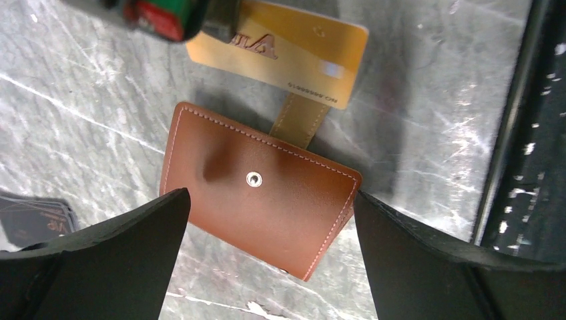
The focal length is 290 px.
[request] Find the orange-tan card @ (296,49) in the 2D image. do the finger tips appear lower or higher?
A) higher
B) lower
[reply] B
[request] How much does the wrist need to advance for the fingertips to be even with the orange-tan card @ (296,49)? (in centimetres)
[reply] 2.8 cm
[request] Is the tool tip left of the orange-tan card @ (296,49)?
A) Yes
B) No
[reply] A
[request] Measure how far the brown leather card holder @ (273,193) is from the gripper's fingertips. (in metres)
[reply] 0.005 m
